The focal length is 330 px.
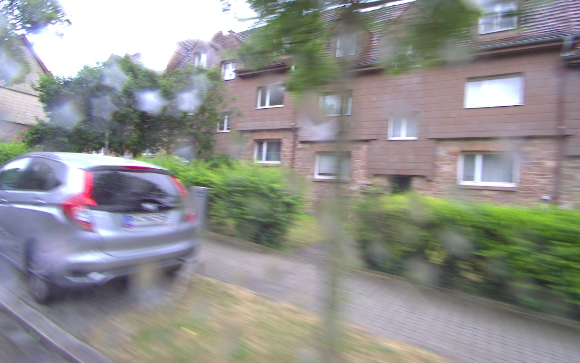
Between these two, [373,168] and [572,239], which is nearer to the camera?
[572,239]

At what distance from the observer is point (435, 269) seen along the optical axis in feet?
17.7

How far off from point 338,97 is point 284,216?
427 cm

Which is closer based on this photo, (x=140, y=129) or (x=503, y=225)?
(x=503, y=225)

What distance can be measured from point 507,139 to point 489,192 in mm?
1827

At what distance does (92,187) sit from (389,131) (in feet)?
38.9

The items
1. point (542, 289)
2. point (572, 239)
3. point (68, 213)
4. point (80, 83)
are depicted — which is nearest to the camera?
point (68, 213)

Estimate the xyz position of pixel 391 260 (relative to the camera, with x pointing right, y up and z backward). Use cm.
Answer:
(171, -126, -540)

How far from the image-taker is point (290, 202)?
6714 millimetres

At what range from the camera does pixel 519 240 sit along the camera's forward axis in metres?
4.39

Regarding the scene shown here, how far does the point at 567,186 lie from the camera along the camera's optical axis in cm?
1025

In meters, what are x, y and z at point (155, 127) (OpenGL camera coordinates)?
(-5.91, 2.29, -14.38)

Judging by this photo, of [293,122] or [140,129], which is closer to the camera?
[140,129]

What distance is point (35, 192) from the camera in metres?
3.55

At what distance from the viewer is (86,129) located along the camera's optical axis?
1182 centimetres

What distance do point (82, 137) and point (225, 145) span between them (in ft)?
23.4

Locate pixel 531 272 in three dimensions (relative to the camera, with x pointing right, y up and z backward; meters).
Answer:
(3.47, -1.25, -4.61)

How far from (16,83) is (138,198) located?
26.3 feet

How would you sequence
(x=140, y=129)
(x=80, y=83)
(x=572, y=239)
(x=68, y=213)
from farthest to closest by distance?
(x=140, y=129) > (x=80, y=83) > (x=572, y=239) > (x=68, y=213)

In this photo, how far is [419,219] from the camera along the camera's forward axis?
5171 millimetres

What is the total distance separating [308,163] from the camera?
15.2 meters

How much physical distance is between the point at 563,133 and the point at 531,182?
1.67 meters

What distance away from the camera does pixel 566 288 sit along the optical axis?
413cm
